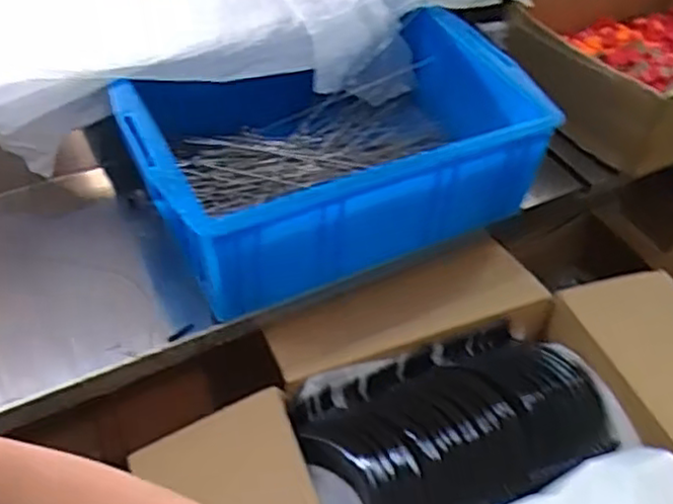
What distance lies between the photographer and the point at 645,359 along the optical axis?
860mm

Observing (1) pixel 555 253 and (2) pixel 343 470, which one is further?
(1) pixel 555 253

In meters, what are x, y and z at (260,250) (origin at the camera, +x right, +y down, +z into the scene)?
(-0.071, -0.001, 0.669)

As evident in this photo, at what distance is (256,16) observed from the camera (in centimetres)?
85.7

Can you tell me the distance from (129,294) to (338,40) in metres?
0.383

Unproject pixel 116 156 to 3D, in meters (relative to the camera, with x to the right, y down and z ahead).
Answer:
(-0.262, -0.114, 0.850)

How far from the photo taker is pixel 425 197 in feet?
2.454

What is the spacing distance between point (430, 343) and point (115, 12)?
63.7cm

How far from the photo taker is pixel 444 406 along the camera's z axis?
0.714 m

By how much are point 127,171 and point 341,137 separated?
0.266 metres

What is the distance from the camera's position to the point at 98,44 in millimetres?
1073

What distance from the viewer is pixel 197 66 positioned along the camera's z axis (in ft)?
2.473

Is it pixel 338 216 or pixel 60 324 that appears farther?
pixel 60 324

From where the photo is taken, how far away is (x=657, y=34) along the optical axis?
1126 millimetres

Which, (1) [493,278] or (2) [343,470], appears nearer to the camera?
(2) [343,470]

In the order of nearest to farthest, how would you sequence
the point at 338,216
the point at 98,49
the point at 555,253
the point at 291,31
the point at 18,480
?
the point at 18,480 → the point at 338,216 → the point at 291,31 → the point at 98,49 → the point at 555,253

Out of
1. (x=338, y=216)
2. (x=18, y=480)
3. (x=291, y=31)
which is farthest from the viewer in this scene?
(x=291, y=31)

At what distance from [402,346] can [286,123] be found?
312mm

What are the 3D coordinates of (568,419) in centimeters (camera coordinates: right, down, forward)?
(22.9, 16.6, 69.9)

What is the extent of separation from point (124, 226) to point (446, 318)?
1.300 ft

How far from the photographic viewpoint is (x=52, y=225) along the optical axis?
844mm

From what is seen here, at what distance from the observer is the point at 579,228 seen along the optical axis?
1342mm

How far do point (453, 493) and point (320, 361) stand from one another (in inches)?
7.66
